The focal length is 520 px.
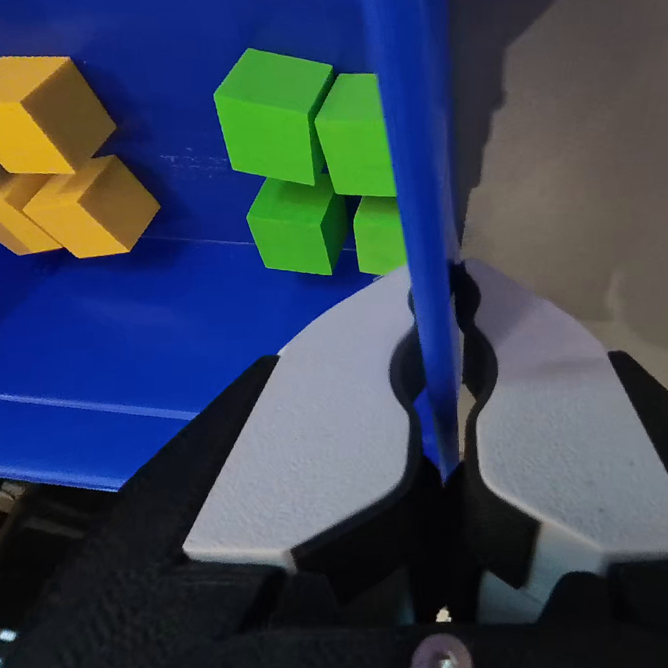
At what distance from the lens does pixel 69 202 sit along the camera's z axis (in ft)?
0.65

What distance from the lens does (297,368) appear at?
0.10 m

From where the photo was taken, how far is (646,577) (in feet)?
0.18

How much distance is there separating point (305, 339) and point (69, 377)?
14.0cm

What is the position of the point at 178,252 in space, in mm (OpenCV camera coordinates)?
(-59, -34, 233)

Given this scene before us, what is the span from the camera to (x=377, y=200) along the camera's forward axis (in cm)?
16.6

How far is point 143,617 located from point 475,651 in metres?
0.04

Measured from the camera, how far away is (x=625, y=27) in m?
0.12

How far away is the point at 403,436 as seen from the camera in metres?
0.08

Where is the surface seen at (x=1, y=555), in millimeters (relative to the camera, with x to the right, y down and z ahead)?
(-875, 602, 1733)

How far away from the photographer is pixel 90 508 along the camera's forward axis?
194.1 cm

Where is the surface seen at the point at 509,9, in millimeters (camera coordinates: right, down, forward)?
(45, -83, 123)

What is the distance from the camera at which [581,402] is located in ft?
0.26

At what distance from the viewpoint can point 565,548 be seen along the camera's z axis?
6.1cm

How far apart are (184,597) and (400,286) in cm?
6.9
